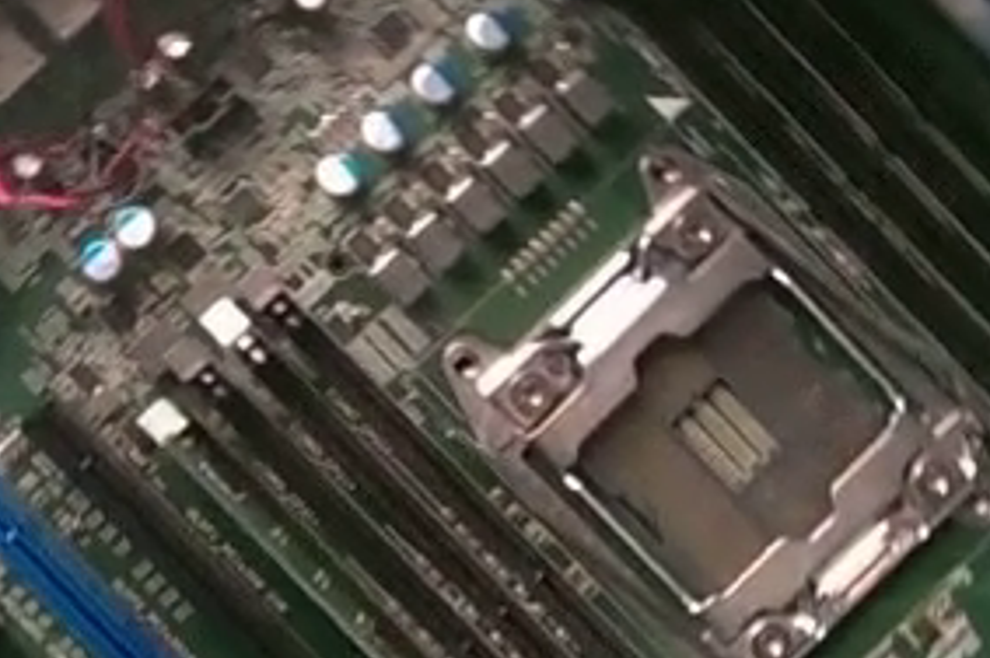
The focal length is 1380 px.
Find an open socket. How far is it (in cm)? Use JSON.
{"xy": [725, 446], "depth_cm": 28.1}
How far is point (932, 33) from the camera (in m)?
0.281
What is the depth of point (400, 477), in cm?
28.0
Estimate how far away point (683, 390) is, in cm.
27.9
